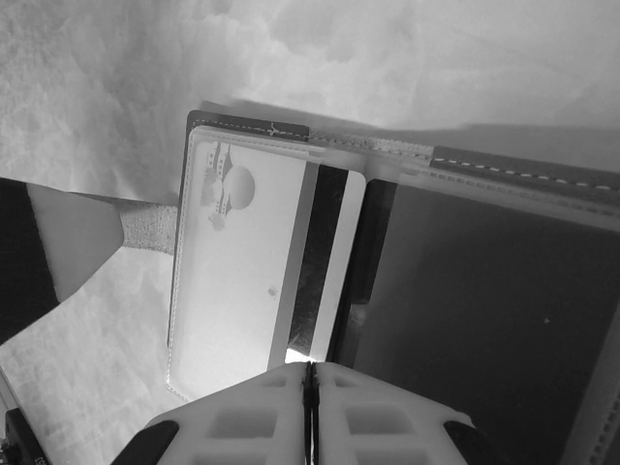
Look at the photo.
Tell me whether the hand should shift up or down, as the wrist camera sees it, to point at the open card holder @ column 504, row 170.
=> up
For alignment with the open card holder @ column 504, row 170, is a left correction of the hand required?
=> no
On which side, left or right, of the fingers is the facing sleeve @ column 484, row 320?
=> right
